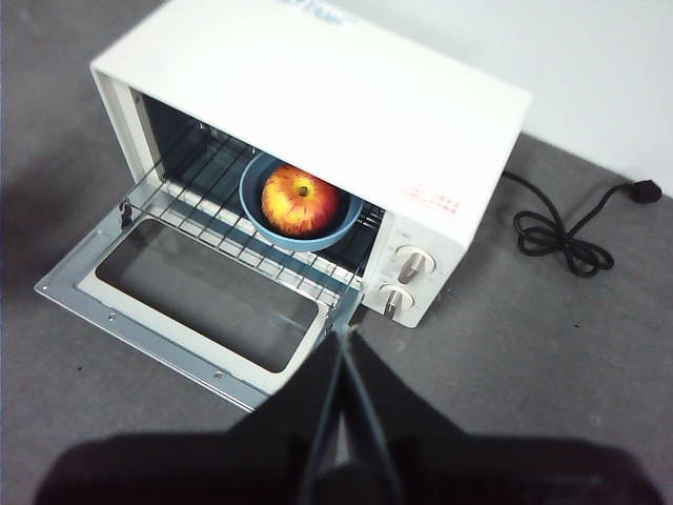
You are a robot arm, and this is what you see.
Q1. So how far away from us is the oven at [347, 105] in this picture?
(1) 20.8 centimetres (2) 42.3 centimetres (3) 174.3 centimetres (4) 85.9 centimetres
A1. (2)

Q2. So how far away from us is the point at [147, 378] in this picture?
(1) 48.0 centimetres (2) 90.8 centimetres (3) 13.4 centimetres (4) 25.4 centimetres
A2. (1)

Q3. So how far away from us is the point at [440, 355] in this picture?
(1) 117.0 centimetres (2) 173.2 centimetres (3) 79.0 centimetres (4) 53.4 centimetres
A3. (4)

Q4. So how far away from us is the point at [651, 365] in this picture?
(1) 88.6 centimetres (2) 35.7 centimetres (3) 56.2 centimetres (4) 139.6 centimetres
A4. (3)

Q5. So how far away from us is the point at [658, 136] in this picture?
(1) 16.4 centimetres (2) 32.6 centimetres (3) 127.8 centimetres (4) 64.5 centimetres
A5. (4)

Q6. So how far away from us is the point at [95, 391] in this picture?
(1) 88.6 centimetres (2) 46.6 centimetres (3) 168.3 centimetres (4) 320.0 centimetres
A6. (2)

